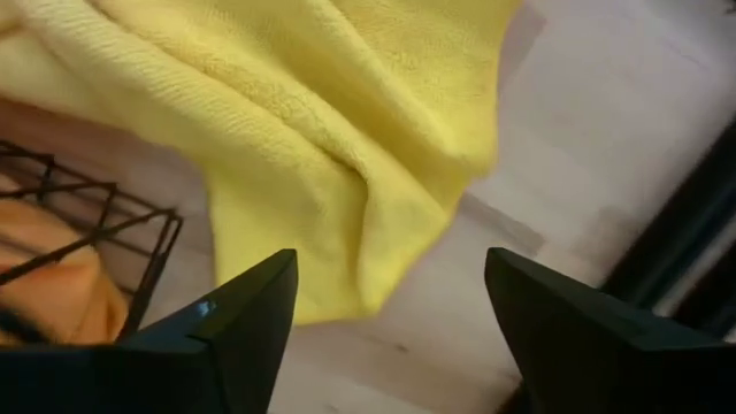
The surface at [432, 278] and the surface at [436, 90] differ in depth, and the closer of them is the surface at [436, 90].
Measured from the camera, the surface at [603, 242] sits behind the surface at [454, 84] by 38 millimetres.
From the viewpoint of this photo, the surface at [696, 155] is 197 millimetres away.
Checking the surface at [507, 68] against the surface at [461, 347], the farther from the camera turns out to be the surface at [461, 347].
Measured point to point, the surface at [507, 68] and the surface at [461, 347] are 156 millimetres apart.
